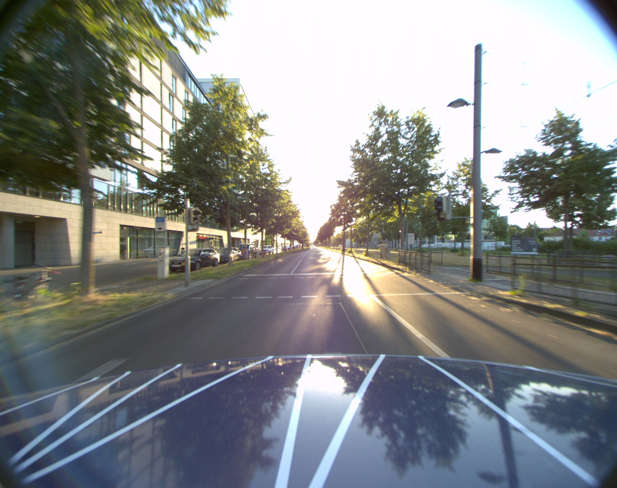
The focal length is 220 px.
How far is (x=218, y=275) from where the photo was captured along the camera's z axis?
11.9m

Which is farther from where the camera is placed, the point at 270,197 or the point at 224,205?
the point at 270,197

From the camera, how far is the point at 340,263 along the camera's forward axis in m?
18.9

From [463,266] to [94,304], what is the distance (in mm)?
17286

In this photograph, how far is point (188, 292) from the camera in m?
8.14

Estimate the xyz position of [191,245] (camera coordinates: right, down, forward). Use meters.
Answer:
(-18.18, -0.21, 33.33)

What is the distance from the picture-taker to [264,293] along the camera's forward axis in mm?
7820

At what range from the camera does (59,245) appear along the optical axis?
16.7m

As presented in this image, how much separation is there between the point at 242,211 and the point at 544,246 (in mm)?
49534

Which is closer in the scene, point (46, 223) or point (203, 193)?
point (203, 193)

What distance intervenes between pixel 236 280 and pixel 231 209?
28.3ft

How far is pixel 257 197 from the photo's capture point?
21.5 metres

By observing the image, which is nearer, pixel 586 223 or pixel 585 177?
pixel 585 177

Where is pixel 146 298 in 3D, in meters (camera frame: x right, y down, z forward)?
(-5.25, 1.67, 6.96)

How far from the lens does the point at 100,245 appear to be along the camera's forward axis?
62.6ft

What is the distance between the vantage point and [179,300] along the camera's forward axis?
700cm

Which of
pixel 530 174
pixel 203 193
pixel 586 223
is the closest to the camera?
pixel 203 193

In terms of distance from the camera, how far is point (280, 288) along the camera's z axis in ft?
28.1

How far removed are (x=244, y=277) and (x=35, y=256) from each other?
59.2 feet

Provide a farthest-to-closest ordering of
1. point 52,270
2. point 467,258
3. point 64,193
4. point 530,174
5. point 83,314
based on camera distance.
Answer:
point 467,258 → point 530,174 → point 52,270 → point 64,193 → point 83,314

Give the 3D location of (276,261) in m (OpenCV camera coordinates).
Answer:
(-3.59, 1.61, 23.05)

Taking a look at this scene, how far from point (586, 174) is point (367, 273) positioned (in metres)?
14.4

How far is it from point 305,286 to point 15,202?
1939 cm
